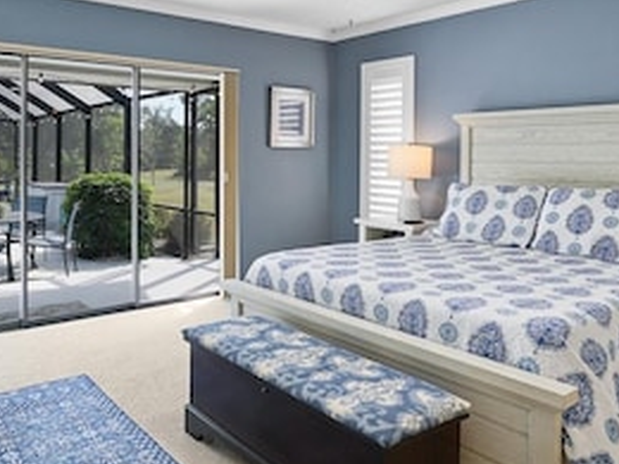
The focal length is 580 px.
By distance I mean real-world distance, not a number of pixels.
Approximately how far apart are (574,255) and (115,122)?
3346 mm

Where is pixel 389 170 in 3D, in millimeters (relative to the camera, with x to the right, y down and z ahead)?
(606, -549, 4983)

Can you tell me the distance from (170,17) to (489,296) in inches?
130

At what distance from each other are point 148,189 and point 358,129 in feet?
6.95

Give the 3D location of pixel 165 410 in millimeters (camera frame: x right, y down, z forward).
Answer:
(-760, 886, 2981)

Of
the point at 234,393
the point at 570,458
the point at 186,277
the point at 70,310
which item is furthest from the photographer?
the point at 186,277

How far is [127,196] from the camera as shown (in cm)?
469

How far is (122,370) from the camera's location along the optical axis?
344cm

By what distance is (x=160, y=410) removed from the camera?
2.98 m

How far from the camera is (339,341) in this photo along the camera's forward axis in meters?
2.82

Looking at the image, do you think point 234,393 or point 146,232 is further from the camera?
point 146,232

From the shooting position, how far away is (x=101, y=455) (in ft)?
8.24

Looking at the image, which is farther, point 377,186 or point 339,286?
point 377,186

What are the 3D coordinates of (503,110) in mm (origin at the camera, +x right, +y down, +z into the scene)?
(1417, -963, 4655)

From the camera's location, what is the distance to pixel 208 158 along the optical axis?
17.1 ft

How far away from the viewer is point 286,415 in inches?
89.0

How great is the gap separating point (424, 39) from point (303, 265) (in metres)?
2.81

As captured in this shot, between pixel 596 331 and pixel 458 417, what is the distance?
67 centimetres

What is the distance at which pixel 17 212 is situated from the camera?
4075 millimetres

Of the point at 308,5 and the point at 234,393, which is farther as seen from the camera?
the point at 308,5

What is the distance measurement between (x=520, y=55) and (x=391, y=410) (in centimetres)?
339

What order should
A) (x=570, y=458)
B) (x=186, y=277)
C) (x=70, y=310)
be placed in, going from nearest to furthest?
(x=570, y=458) → (x=70, y=310) → (x=186, y=277)

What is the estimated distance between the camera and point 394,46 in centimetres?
529
